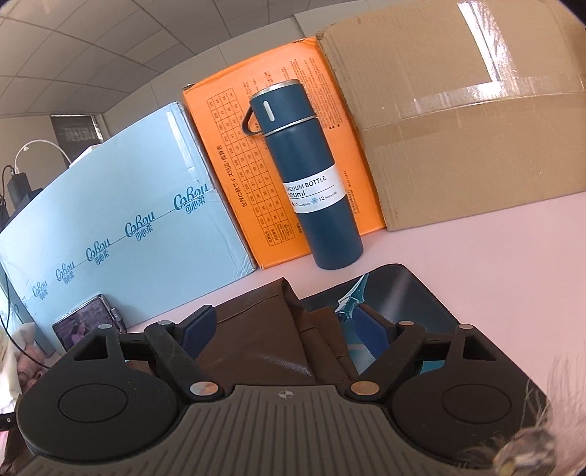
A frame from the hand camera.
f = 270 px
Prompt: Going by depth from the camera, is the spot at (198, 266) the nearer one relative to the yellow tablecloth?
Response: yellow tablecloth not found

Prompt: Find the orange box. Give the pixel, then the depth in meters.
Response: (234, 165), 0.36 metres

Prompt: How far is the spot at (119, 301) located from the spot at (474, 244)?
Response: 0.51 metres

